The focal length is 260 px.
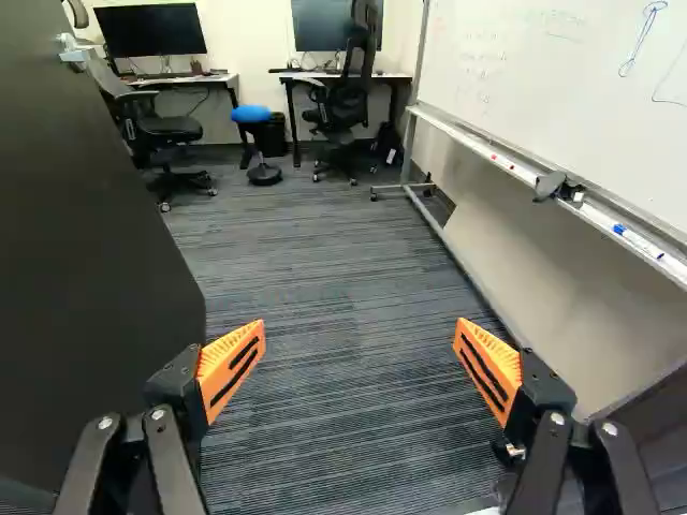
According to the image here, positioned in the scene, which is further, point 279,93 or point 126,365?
point 279,93

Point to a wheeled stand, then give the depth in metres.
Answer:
[455, 252], 1.474 metres

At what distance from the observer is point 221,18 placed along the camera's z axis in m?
2.300

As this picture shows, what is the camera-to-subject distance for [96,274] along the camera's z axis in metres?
0.532

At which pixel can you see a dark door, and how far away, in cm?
(86,246), 52.8 cm

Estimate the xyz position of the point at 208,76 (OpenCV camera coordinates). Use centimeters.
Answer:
(-131.3, -176.5, 231.7)

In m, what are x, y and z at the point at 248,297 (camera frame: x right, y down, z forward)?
(-0.541, 0.150, 1.333)

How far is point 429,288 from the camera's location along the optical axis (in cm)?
139.5

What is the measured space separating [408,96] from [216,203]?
210.5cm

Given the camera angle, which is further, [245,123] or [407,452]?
[245,123]

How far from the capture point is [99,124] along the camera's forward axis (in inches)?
26.85

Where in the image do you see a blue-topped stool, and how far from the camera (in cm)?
[258,117], 201.8 cm

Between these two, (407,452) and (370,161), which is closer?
(407,452)

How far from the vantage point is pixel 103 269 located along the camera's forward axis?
0.561 m

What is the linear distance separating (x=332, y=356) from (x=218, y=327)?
1.827 ft

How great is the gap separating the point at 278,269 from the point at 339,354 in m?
0.663

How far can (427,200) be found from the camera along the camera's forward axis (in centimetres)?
216.7

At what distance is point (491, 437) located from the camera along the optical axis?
0.862 metres

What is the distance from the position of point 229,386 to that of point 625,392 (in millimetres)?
1141

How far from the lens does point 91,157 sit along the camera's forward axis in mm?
621
